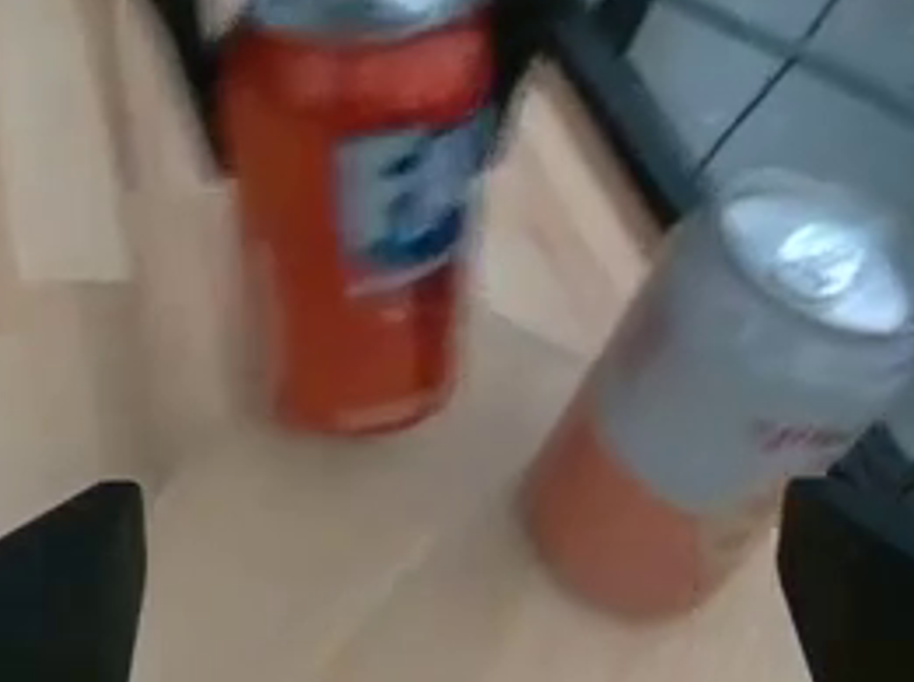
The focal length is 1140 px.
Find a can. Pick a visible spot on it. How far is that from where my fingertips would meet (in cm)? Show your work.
Where the fingertips would meet: at (480, 521), depth ~ 10.9 cm
Can: at (358, 50), depth ~ 25.2 cm
Forward = object depth - fingertip depth = 25.2 - 10.9 = 14.3 cm
Right of the fingertips ~ -1.3 cm
Down from the fingertips ~ -8.0 cm
Total distance = sqrt(forward**2 + right**2 + down**2) = sqrt(14.3**2 + (-1.3)**2 + (-8.0)**2) = 16.4 cm
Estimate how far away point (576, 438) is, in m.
0.32
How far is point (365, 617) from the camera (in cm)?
31.2
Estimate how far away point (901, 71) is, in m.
2.67
